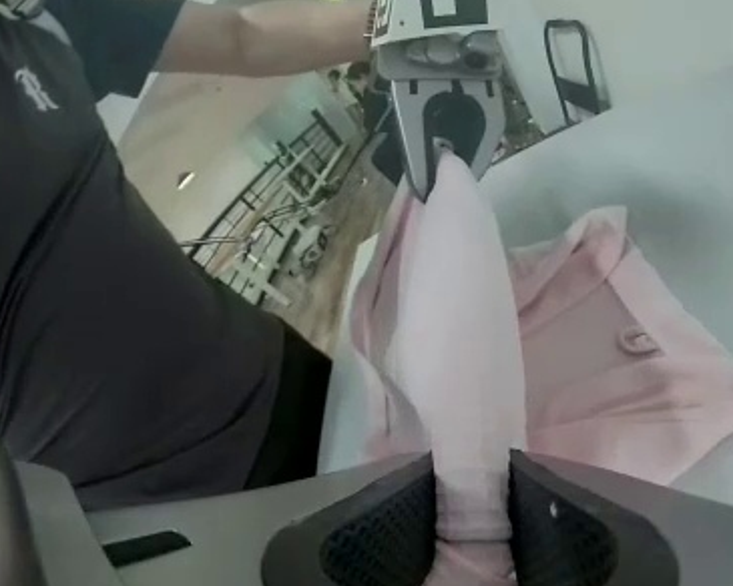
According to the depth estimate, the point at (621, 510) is 4.5 centimeters from the camera.
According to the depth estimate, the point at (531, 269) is 30.0 centimeters from the camera.
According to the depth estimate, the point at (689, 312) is 16.1 centimeters from the camera.
